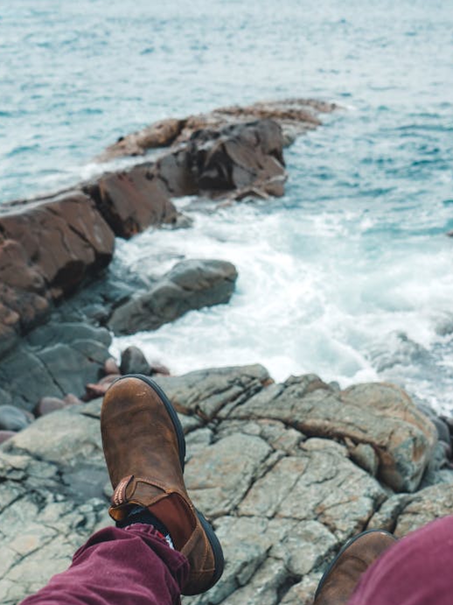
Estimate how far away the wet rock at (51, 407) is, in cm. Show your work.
Opposite edges: (33, 413), (65, 402)
Physical size ≈ 33.2 cm
Size in pixels = √((65 - 33)² + (413 - 402)²) = 34 px
Focal length ≈ 610 px
Distance from the camera = focal length × physical size / size in pixels = 610 × 33.2 / 34 = 595.6 cm
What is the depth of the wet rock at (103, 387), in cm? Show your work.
Opposite edges: (85, 393), (120, 378)
Physical size ≈ 38.1 cm
Size in pixels = √((120 - 85)² + (393 - 378)²) = 38 px
Distance from the camera = focal length × physical size / size in pixels = 610 × 38.1 / 38 = 611.6 cm
